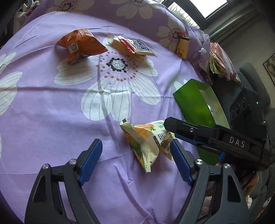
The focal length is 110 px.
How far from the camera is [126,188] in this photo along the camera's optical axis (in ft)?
0.362

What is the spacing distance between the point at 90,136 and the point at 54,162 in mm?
60

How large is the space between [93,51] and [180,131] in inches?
7.26

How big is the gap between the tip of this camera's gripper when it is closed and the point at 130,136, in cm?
1.2

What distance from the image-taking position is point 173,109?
24.3 cm

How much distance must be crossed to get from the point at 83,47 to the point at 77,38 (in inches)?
0.87

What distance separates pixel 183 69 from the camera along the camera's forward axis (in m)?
0.428

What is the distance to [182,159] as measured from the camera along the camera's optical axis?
79 millimetres

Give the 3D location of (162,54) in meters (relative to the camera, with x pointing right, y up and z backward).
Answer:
(0.100, 0.237, -0.376)

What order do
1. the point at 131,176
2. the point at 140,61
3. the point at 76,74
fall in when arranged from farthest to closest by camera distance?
the point at 140,61 → the point at 76,74 → the point at 131,176

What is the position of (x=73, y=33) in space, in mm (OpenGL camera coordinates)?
(-116, 143, -124)

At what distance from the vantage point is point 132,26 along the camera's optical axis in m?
0.366

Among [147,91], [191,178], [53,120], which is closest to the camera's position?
[191,178]

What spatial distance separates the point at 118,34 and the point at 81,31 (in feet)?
0.547

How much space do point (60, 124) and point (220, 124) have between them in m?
0.479

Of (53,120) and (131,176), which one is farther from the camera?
(131,176)

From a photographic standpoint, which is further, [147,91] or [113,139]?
[147,91]

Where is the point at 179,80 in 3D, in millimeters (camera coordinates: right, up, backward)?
(153, 116, -348)

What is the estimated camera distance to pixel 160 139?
0.131 meters

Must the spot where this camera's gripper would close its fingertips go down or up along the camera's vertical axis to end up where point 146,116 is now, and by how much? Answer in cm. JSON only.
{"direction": "up", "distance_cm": 2.8}

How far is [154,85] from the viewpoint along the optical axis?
0.807 ft

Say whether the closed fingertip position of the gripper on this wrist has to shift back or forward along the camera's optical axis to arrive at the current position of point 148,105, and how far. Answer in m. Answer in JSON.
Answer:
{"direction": "forward", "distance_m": 0.074}

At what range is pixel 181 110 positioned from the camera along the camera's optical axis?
10.23 inches

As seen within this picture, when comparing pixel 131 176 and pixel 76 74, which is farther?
pixel 76 74

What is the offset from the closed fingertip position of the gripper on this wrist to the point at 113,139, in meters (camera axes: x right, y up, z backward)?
(-0.032, -0.001, -0.008)

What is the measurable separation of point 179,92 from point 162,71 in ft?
0.301

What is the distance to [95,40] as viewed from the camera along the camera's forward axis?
0.140 m
